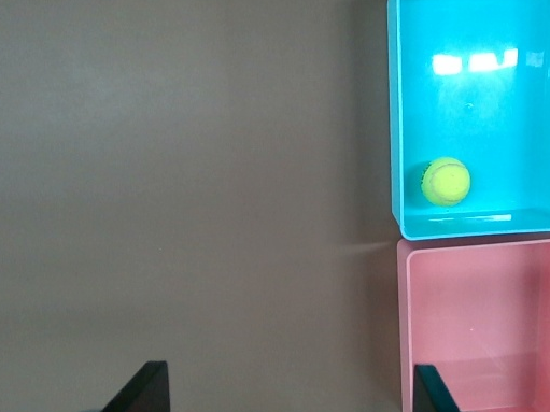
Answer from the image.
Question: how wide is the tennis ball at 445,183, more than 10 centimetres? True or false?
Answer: false

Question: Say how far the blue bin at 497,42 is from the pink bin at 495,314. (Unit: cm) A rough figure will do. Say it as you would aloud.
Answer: forty centimetres

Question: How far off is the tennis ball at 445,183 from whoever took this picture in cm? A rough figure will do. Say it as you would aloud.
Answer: fifty-four centimetres

